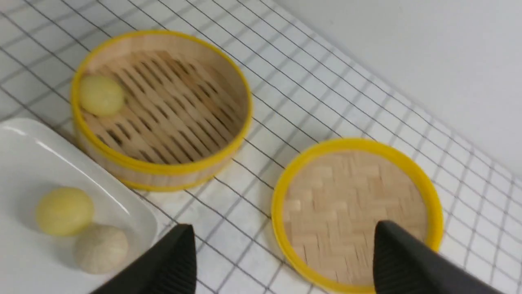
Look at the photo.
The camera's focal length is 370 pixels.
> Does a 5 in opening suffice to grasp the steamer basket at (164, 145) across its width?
No.
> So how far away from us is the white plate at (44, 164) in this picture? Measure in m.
Measured from the camera, the white plate at (44, 164) is 0.437 m away.
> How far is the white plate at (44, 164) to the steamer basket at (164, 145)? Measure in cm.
As the crow flies, the white plate at (44, 164) to the steamer basket at (164, 145) is 13.7 cm.
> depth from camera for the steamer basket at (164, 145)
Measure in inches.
The steamer basket at (164, 145) is at a depth of 18.7 in.
